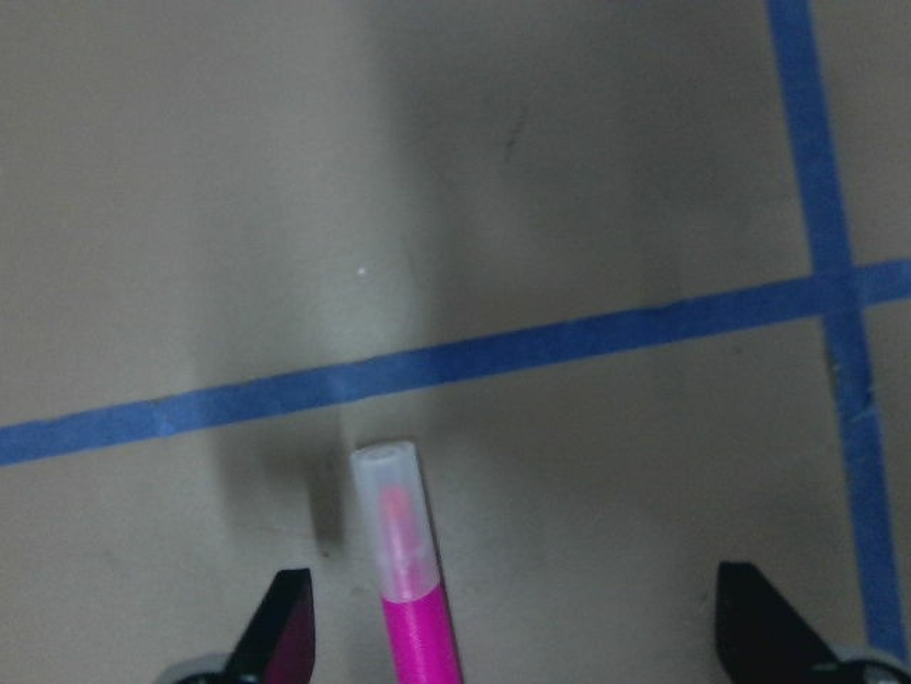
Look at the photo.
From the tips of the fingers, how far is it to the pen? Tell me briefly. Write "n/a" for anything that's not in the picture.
25 millimeters, roughly.
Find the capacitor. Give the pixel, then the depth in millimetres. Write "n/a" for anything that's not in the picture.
n/a
